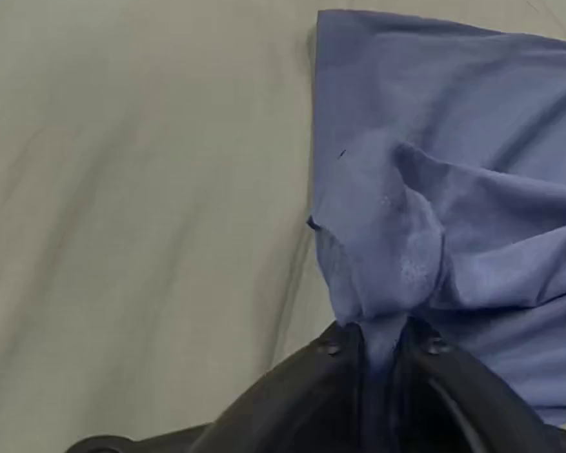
Now determine: the point at <215, 268> or the point at <259, 105>, which is farther from the camera?
A. the point at <259, 105> B. the point at <215, 268>
Answer:
A. the point at <259, 105>
What's the z-distance of the point at <184, 291> from the camera?
A. 8.9 inches B. 6.2 inches C. 12.9 inches
Answer:
B. 6.2 inches
The point at <259, 105> and the point at <70, 282>: distance?
A. 1.7 inches B. 3.1 inches C. 5.7 inches
Answer:
C. 5.7 inches
Between the point at <84, 37> and the point at <506, 11>, what's closest to the camera?
A. the point at <506, 11> B. the point at <84, 37>
Answer:
A. the point at <506, 11>
depth check: the point at <538, 204> vs the point at <70, 282>, which is farther
A. the point at <538, 204> B. the point at <70, 282>
Answer:
B. the point at <70, 282>
distance the point at <538, 204> and the point at <506, 11>
A. 21.6 inches B. 47.2 inches C. 4.5 inches D. 9.9 inches
Answer:
D. 9.9 inches
